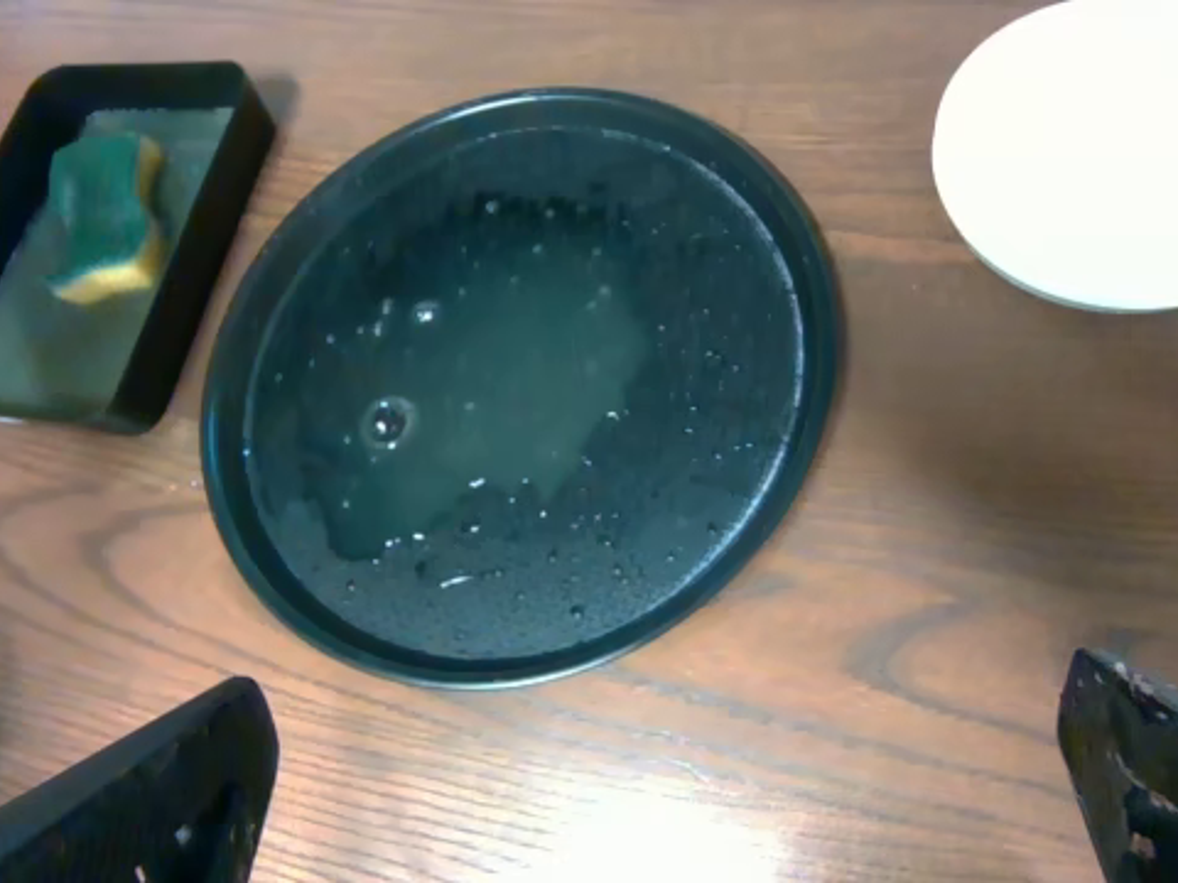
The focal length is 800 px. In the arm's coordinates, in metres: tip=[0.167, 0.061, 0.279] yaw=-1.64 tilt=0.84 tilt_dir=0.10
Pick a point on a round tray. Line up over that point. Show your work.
Round tray: pixel (521, 369)
Where the gripper would land: (764, 759)
Gap right in the image ≈ -0.125 m
Gap up in the image ≈ 0.204 m
Image right, in the arm's axes = (cos(yaw), sin(yaw)) = (cos(-1.64), sin(-1.64)) = (-0.069, -0.998)
Image up, in the arm's axes = (-sin(yaw), cos(yaw)) = (0.998, -0.069)
Move = gap right × image right + gap up × image up = -0.125 × (-0.069, -0.998) + 0.204 × (0.998, -0.069) = (0.212, 0.111) m
Target = tip + move = (0.167, 0.061) + (0.212, 0.111) = (0.379, 0.172) m
Length of the move = √(0.212² + 0.111²) = 0.239 m
Lined up before the move (within 0.02 m)? 0.239 ≥ 0.02, so no
